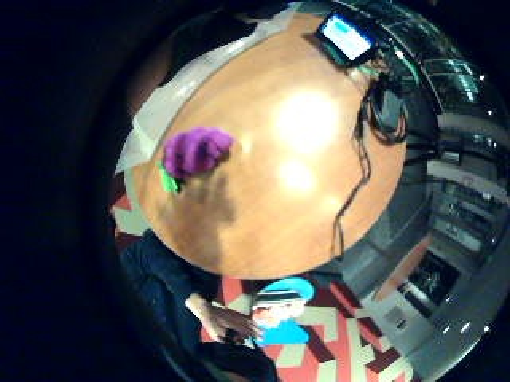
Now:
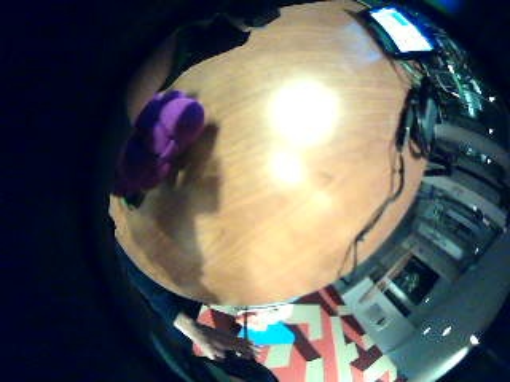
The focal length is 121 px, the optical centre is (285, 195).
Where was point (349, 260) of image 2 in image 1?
[336, 238]
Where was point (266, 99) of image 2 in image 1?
[254, 130]
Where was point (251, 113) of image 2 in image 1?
[247, 139]
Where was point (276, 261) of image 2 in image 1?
[271, 229]
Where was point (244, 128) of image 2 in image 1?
[245, 147]
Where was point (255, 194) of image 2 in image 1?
[253, 181]
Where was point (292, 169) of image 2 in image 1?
[272, 165]
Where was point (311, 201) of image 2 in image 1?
[287, 183]
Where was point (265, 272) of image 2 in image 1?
[264, 239]
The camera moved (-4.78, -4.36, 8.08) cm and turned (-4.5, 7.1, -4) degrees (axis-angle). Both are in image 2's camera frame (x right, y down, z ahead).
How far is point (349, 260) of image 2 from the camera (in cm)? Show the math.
Match in image 1: (336, 238)
Lens distortion: too large to triangulate
Depth by eye ≈ 21.5 cm
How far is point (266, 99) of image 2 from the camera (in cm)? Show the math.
Match in image 1: (254, 130)
Lens distortion: too large to triangulate
Depth by eye ≈ 8.0 cm
